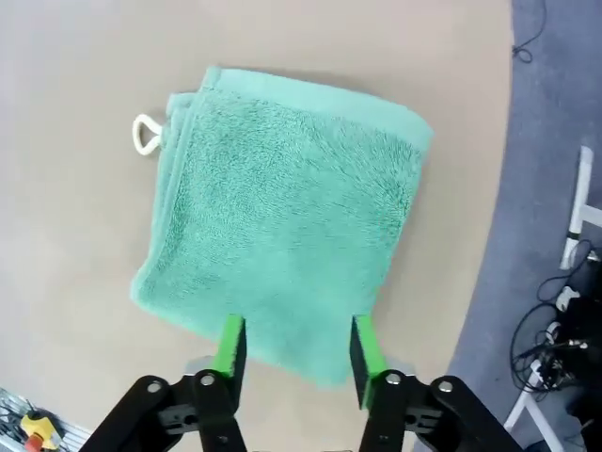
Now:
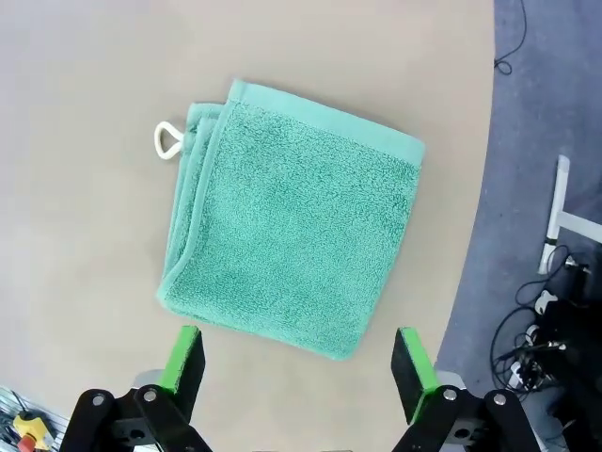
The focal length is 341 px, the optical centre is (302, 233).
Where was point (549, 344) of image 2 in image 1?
[570, 342]
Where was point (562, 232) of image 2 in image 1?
[585, 226]
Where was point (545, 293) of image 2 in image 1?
[567, 289]
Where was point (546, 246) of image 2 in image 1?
[569, 240]
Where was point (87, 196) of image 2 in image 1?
[69, 193]
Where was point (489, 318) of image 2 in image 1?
[510, 315]
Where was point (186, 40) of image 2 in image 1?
[160, 27]
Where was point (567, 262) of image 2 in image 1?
[589, 257]
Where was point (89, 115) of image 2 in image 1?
[69, 110]
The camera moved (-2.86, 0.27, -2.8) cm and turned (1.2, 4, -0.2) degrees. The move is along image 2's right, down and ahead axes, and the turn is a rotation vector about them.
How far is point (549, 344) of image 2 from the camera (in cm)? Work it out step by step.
Same point in image 1: (570, 342)
Lens distortion: too large to triangulate
Depth by eye ≈ 110.1 cm
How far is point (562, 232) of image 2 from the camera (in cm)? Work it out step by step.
Same point in image 1: (585, 226)
Lens distortion: too large to triangulate
Depth by eye ≈ 116.8 cm
